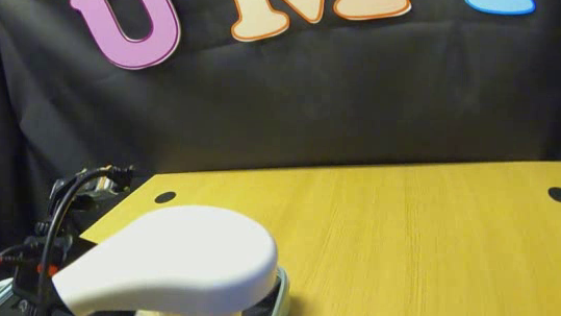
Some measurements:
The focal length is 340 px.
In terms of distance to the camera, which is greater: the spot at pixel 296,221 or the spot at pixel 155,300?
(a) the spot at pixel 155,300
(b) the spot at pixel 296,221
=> (b) the spot at pixel 296,221
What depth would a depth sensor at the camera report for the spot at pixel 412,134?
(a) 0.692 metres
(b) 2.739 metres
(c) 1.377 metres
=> (a) 0.692 metres
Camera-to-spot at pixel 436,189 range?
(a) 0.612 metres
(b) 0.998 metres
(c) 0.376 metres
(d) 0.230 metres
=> (a) 0.612 metres
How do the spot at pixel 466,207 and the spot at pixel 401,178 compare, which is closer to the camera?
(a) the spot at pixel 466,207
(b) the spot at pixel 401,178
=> (a) the spot at pixel 466,207
